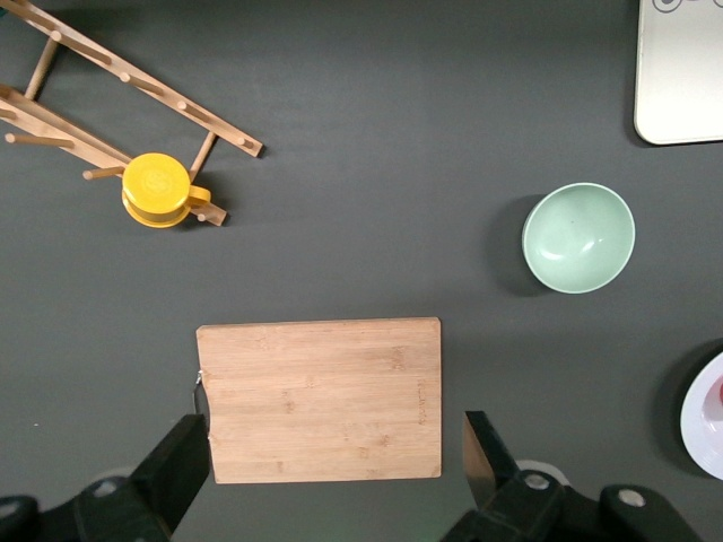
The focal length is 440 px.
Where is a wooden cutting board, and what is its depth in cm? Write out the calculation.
Location: (318, 401)
Opposite edges: (209, 405), (439, 397)
Size in pixels = √((439 − 209)² + (405 − 397)²) = 230 px
Physical size ≈ 32.3 cm
Depth = focal length × physical size / size in pixels = 440 × 32.3 / 230 = 61.8 cm
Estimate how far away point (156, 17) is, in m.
0.530
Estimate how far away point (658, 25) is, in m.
0.527
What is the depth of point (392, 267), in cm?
58.8
